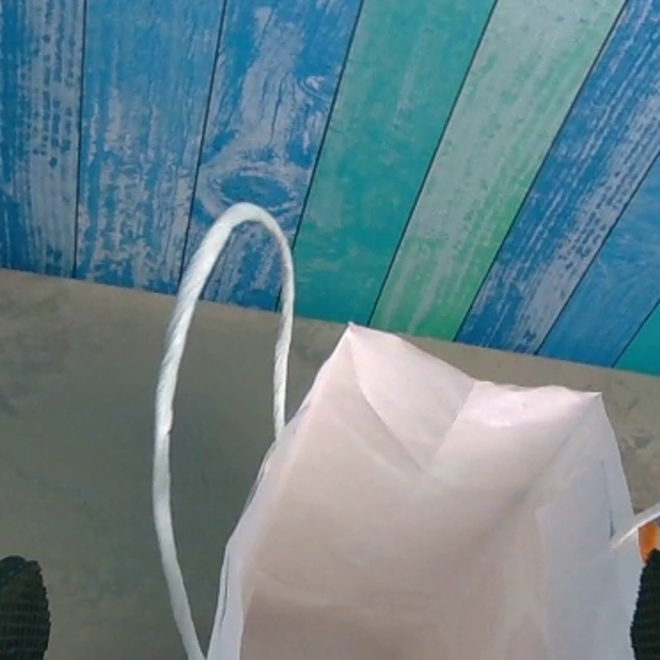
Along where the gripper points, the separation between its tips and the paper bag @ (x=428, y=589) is 8.1in.
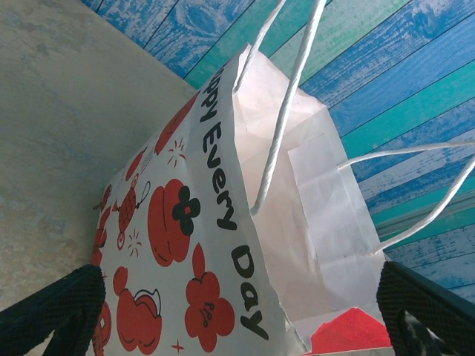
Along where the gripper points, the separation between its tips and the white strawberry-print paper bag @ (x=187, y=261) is 2.4in.
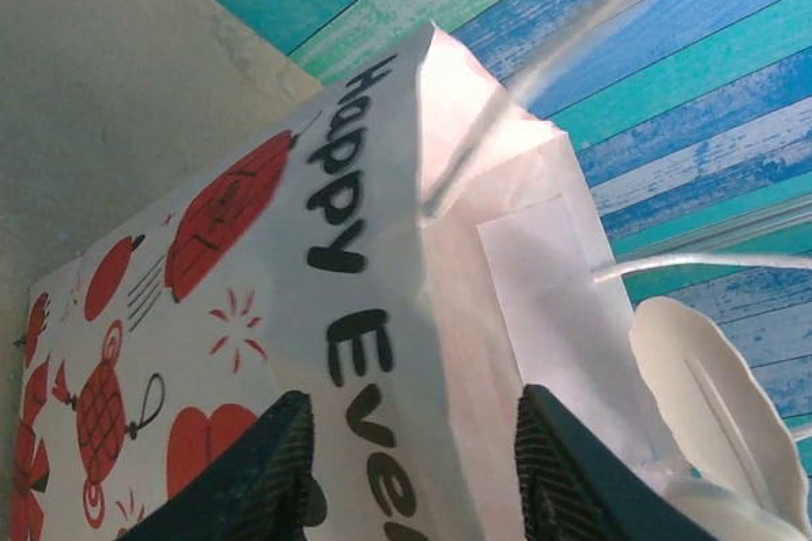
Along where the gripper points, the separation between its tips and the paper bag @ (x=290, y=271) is 1.6in.
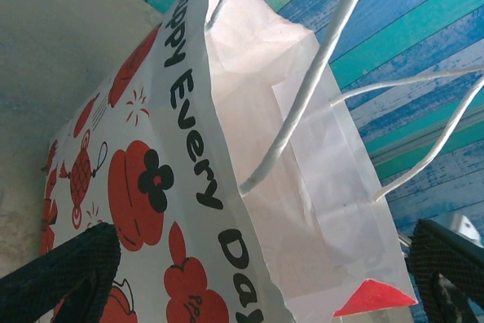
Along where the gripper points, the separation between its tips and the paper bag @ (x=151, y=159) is 2.5in.
